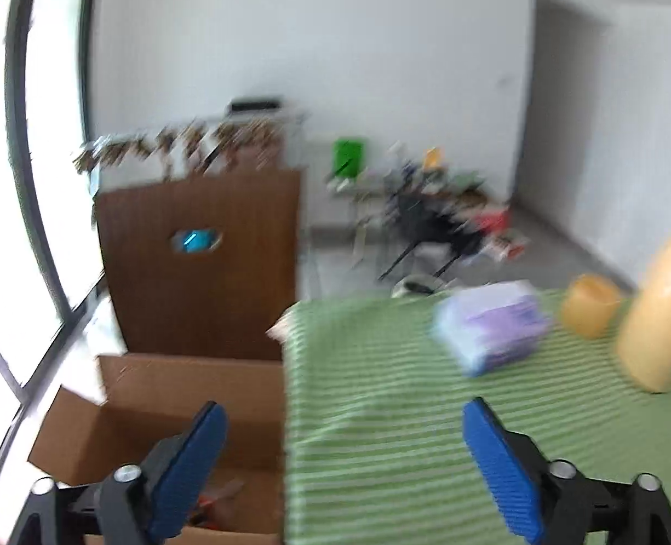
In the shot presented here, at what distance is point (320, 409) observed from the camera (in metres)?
0.347

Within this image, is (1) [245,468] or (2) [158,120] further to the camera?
(2) [158,120]

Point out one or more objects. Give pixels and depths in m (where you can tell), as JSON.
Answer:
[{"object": "box", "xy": [173, 402], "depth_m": 0.414}, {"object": "purple tissue pack", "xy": [491, 326], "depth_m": 0.386}, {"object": "yellow cup", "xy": [592, 304], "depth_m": 0.434}, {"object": "green striped tablecloth", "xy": [458, 441]}]

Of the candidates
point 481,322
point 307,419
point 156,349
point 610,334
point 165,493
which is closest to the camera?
point 165,493

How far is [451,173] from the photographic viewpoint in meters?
2.096

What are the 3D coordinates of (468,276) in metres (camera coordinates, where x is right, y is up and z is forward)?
(0.887, -0.012, 2.140)

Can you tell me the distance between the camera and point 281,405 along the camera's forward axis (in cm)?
41.7

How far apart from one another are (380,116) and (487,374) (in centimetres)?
214.5

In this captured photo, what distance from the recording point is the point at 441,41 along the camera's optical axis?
6.210 ft

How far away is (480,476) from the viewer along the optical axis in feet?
0.878

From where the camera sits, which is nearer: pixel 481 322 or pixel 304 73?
pixel 481 322

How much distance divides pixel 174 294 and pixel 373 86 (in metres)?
2.041

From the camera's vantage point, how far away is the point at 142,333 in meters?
0.581

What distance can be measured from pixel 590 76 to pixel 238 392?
3865 mm

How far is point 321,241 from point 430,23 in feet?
5.972

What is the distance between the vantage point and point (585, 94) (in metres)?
2.347

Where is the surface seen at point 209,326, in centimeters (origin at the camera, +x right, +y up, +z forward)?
(-24.1, -9.8, 60.8)

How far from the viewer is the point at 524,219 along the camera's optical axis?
3.333m
